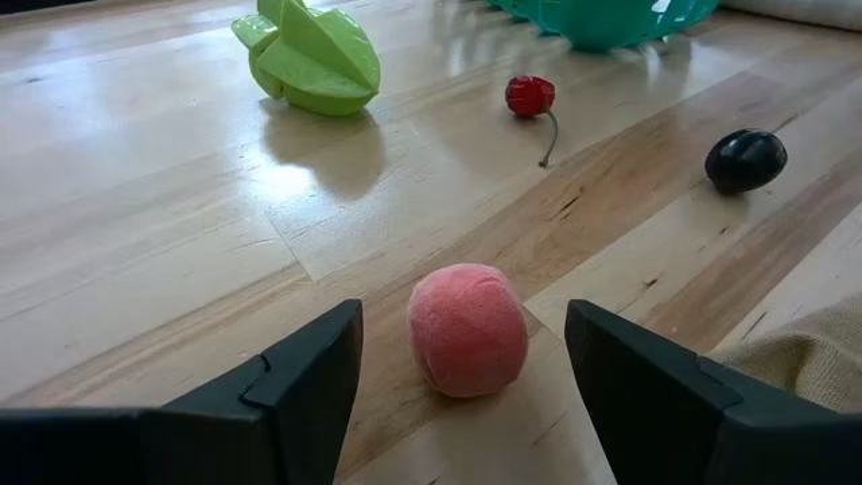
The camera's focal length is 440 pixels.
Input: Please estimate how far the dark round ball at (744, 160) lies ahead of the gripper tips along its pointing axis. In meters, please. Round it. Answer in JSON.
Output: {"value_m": 0.07}
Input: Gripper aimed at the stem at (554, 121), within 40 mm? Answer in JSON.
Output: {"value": false}
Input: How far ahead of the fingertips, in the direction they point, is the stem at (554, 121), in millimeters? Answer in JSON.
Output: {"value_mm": 109}
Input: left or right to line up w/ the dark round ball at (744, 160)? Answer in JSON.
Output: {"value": "right"}
